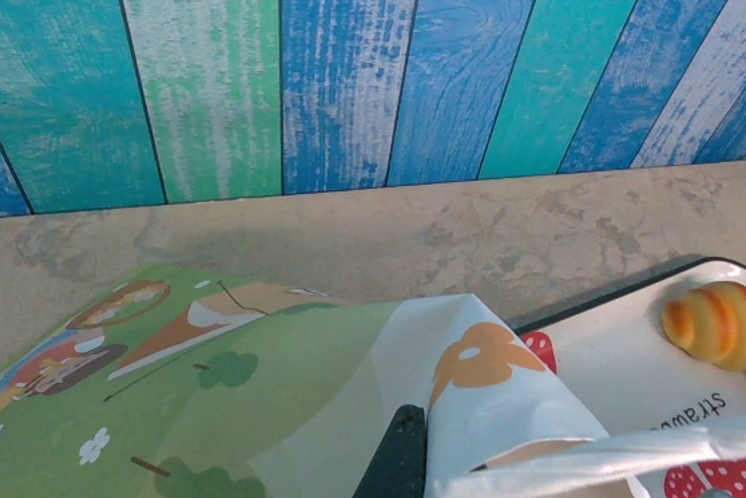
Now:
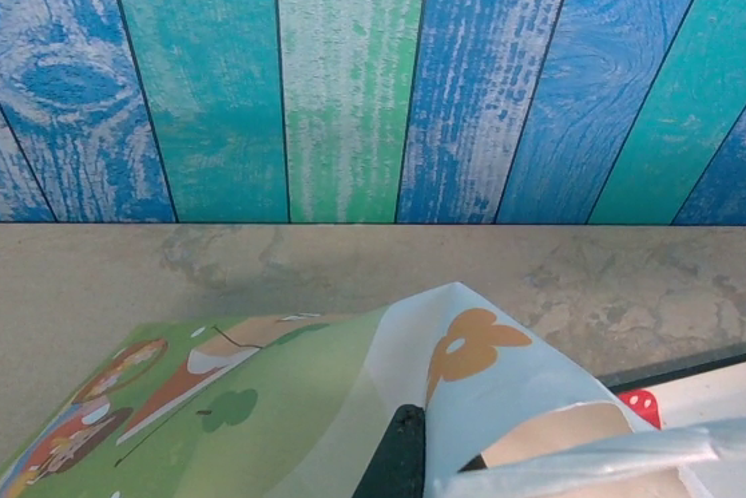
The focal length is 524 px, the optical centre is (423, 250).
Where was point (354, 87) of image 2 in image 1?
[217, 51]
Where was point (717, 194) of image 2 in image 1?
[595, 141]
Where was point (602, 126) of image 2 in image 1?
[480, 80]
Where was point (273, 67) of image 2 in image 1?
[119, 31]
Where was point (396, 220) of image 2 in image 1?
[283, 191]
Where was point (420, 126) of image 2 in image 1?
[295, 90]
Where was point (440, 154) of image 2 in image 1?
[320, 118]
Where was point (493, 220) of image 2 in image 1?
[384, 183]
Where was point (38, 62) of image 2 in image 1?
out of view
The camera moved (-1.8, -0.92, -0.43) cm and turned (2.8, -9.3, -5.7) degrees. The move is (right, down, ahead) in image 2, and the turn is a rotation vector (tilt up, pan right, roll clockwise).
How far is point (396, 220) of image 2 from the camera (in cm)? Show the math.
Match in image 1: (283, 191)
Lens distortion: small
Without the rotation = (283, 191) rotated by (-2.8, 9.3, 5.7) degrees = (376, 209)
Disparity in x = 376 - 396 = -20 px
Pixels from centre = 376 - 423 = -47 px
Depth = (focal length × move right - pixels from centre × move ahead) / disparity = (524 × (-1.8) - (-47) × (-0.43)) / (-20) = (-943.2 - 20.21) / (-20) = -963.41 / (-20) = 48.2 cm
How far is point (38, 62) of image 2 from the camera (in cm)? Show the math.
Match in image 1: out of view, so can't triangulate
Depth ≈ 33.9 cm
